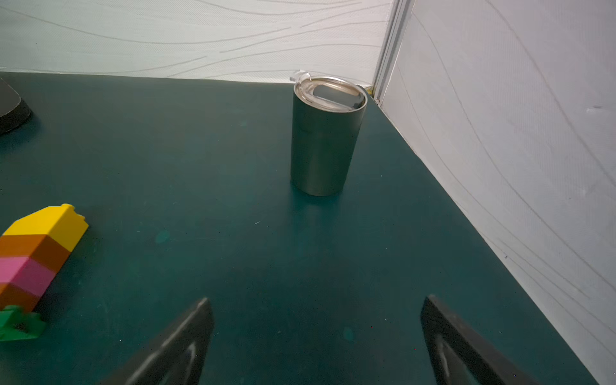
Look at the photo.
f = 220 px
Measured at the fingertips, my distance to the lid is 21.7 cm.
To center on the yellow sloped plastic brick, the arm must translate left.
